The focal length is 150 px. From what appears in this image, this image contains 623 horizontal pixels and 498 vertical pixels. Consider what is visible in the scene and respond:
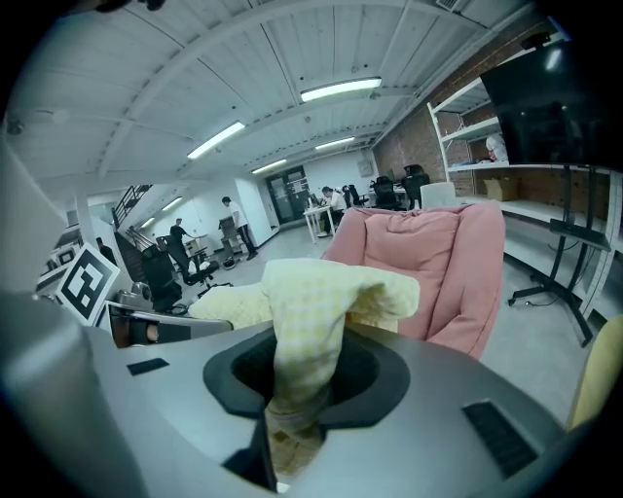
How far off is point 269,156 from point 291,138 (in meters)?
1.090

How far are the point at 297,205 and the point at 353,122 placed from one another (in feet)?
11.194

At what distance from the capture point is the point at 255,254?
155.57 inches

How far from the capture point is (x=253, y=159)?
427.1cm

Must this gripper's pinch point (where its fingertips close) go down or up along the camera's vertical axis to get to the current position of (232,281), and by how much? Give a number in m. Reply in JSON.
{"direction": "down", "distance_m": 0.639}

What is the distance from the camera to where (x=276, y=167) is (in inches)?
199.75

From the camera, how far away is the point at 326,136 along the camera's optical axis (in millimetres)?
4065

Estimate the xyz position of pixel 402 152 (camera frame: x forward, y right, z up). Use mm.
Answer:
(3294, 2531, 2629)

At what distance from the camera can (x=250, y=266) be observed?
123.89 inches

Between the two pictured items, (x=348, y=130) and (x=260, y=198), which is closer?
(x=348, y=130)

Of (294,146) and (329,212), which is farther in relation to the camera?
(294,146)

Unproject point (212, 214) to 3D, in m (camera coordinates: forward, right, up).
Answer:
(4.250, -3.260, 1.052)

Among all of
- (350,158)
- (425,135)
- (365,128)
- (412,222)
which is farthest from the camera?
(350,158)

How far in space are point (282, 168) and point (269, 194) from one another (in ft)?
3.589

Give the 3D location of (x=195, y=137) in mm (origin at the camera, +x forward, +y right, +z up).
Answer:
(1973, -2231, 2087)

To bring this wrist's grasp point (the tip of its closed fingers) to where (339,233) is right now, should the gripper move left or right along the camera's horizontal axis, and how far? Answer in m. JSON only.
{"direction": "right", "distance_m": 0.139}

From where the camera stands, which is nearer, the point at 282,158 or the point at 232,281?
the point at 232,281

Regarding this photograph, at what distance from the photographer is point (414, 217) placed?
47.8cm

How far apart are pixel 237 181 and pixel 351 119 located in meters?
3.810

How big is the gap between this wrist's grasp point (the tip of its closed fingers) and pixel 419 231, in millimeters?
504

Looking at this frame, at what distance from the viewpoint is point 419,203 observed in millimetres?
1861

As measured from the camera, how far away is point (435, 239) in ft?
1.261

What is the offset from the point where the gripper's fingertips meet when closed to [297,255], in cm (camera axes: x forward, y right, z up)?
(298.0, -29.6, -13.7)

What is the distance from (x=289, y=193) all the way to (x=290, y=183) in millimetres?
371

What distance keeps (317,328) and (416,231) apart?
1.713 ft

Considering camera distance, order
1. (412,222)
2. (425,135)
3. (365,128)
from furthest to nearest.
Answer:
(365,128) → (425,135) → (412,222)

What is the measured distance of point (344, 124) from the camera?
11.462 ft
